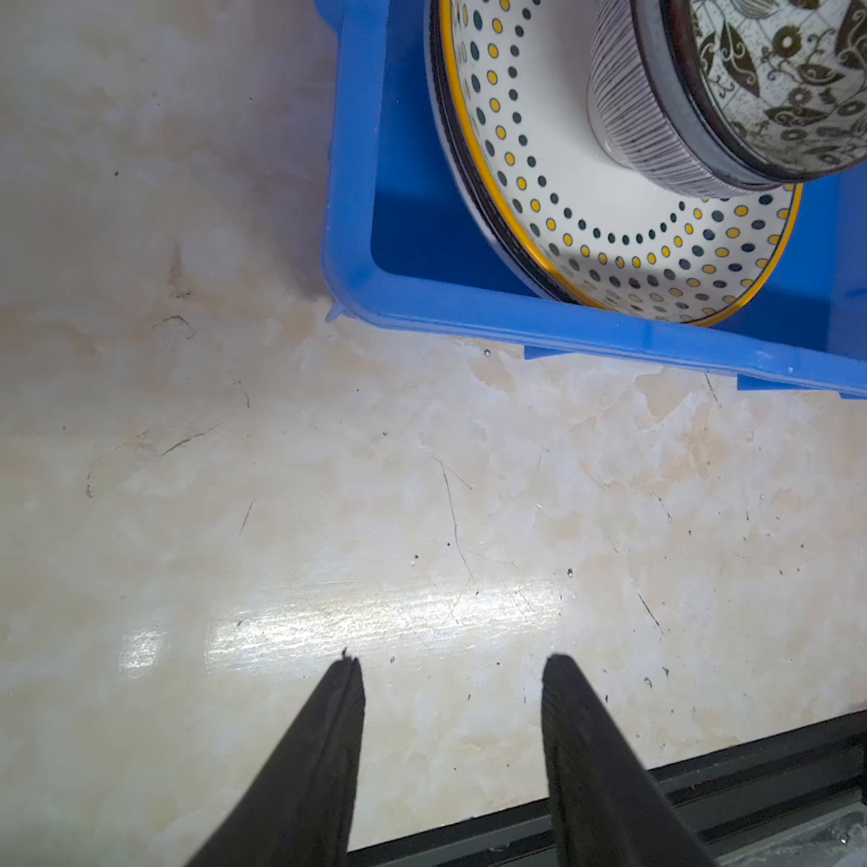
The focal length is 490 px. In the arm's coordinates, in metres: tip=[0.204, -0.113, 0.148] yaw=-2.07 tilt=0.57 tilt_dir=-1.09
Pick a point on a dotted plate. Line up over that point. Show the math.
Dotted plate: pixel (630, 248)
Going straight down, the gripper lands at: (338, 532)
Error right in the image ~ 0.135 m
Error up in the image ~ 0.127 m
Image right, in the arm's axes = (cos(yaw), sin(yaw)) = (cos(-2.07), sin(-2.07)) = (-0.479, -0.878)
Image up, in the arm's axes = (-sin(yaw), cos(yaw)) = (0.878, -0.479)
Move = error right * image right + error up * image up = 0.135 * (-0.479, -0.878) + 0.127 * (0.878, -0.479) = (0.047, -0.179) m
Target = tip + move = (0.204, -0.113) + (0.047, -0.179) = (0.251, -0.292) m
Length of the move = sqrt(0.047**2 + (-0.179)**2) = 0.185 m
Already lined up (within 0.02 m)? 0.185 >= 0.02, so no
